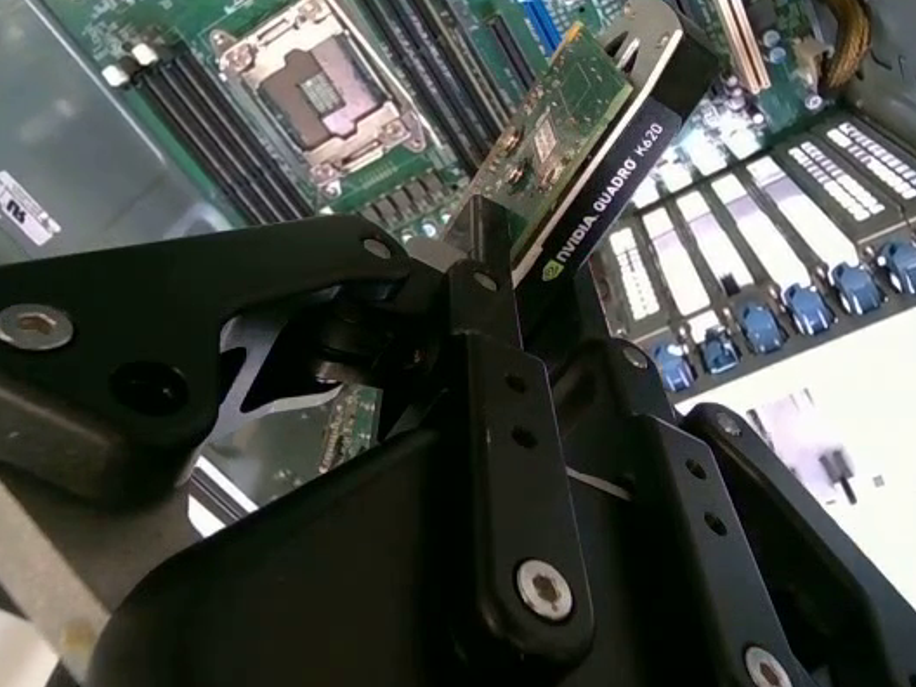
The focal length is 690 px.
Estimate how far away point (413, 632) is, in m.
0.063
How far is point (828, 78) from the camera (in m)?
0.287
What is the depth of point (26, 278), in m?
0.073
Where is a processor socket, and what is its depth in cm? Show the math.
Pixel: (309, 66)
Endpoints: (269, 17), (370, 162)
Size in the image = √((370 - 269)² + (162 - 17)²) = 177 px
Actual size ≈ 8.6 cm
Distance from the camera = focal length × actual size / size in the image = 690 × 8.6 / 177 = 33.5 cm
